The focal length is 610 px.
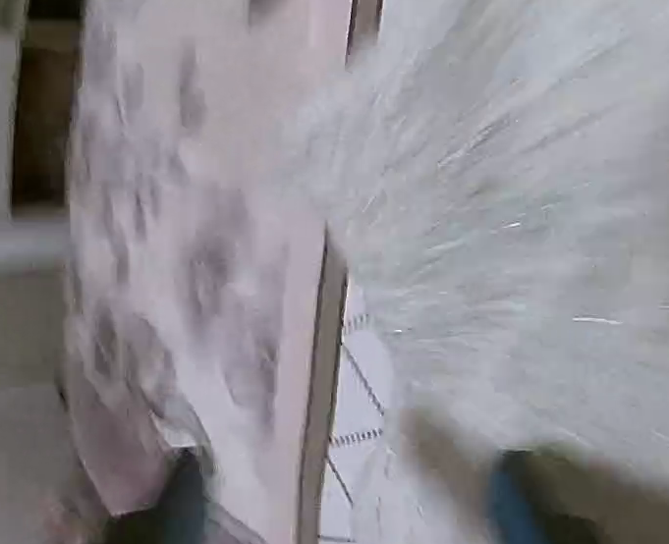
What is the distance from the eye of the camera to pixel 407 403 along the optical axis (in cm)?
21.9

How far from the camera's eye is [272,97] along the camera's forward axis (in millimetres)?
282

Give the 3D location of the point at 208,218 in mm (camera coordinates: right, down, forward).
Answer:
(-72, -31, 344)

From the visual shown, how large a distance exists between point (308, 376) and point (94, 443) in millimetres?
470

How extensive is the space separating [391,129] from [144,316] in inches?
11.26

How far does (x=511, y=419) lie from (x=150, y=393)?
0.341m

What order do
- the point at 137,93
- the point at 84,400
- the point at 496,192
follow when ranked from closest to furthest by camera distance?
the point at 496,192
the point at 137,93
the point at 84,400

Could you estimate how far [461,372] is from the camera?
0.650 ft

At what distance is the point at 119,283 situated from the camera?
482 millimetres

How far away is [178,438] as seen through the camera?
1.377 feet

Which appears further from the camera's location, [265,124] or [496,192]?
[265,124]

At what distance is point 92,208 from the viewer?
526 millimetres

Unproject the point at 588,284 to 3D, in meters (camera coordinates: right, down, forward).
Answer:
(0.072, 0.003, 0.162)

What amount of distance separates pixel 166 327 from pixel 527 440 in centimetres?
29.1

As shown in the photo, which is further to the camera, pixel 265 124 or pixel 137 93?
pixel 137 93

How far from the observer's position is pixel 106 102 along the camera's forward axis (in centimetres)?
48.1

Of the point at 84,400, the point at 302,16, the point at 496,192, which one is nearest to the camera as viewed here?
the point at 496,192

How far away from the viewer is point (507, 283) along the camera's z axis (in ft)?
0.601

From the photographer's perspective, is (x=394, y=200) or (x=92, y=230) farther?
(x=92, y=230)

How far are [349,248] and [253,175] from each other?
0.280 feet

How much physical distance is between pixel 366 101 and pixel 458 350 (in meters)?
0.102

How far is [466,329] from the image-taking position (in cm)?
19.6

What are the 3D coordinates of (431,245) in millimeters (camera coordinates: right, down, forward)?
(33, -9, 207)
